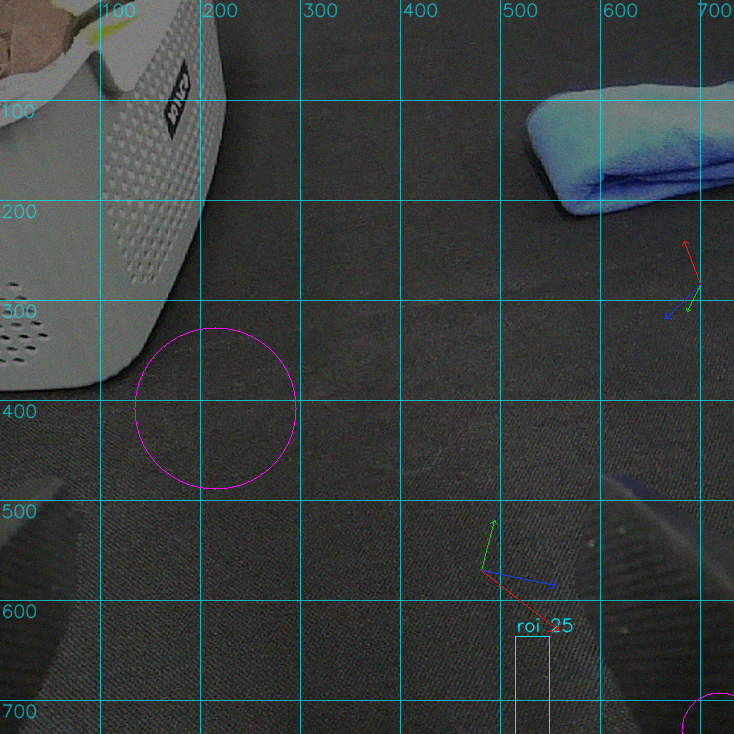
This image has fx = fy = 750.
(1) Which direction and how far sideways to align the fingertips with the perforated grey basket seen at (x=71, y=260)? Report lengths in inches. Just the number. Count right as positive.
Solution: -4.5
